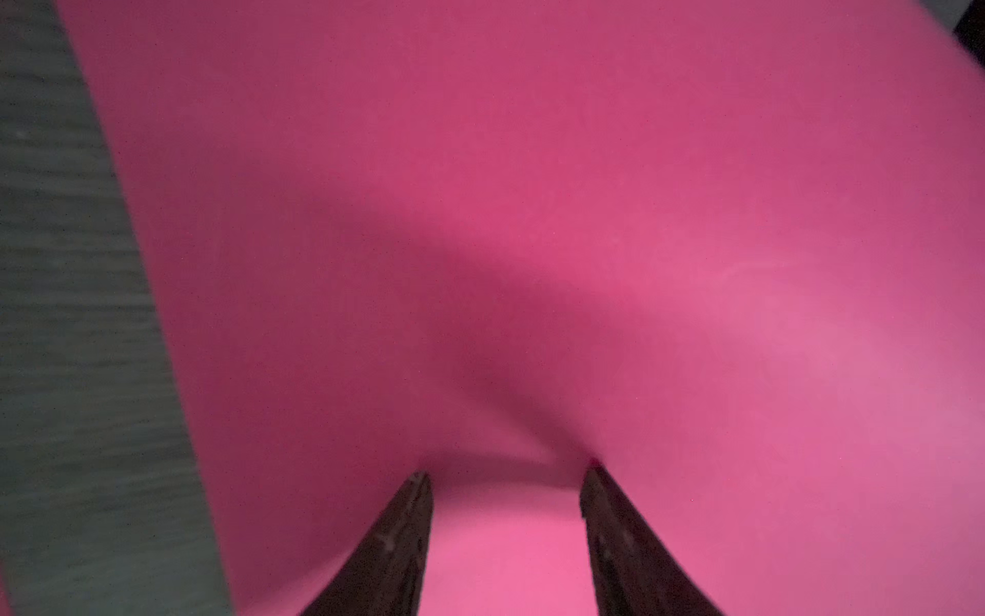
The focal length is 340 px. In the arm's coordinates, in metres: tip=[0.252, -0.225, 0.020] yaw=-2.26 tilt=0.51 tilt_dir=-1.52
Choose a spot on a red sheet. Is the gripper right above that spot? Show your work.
Red sheet: at (703, 257)
Where the gripper would land: (500, 492)
Error right in the picture: about 0.032 m
Error up in the picture: about 0.060 m
Picture right, in the arm's axes = (cos(yaw), sin(yaw)) = (cos(-2.26), sin(-2.26)) = (-0.636, -0.772)
Picture up, in the arm's axes = (-sin(yaw), cos(yaw)) = (0.772, -0.636)
Move = error right * picture right + error up * picture up = 0.032 * (-0.636, -0.772) + 0.060 * (0.772, -0.636) = (0.026, -0.063) m
New position = tip + move = (0.252, -0.225) + (0.026, -0.063) = (0.278, -0.288) m
Length of the move = sqrt(0.026^2 + (-0.063)^2) = 0.068 m
Lined up (within 0.02 m)? 0.068 >= 0.02, so no
